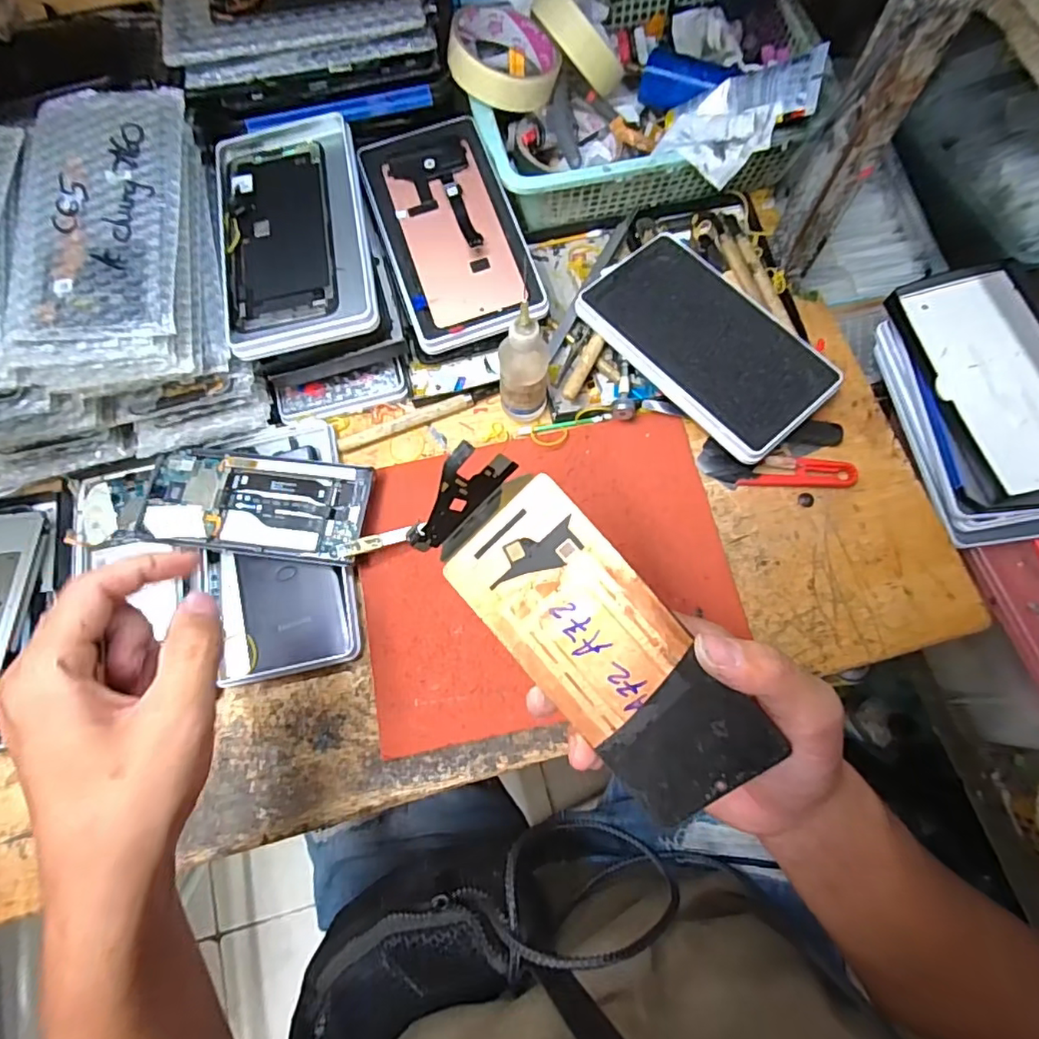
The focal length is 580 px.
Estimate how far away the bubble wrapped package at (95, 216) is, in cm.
35.2
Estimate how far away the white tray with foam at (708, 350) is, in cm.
43.3
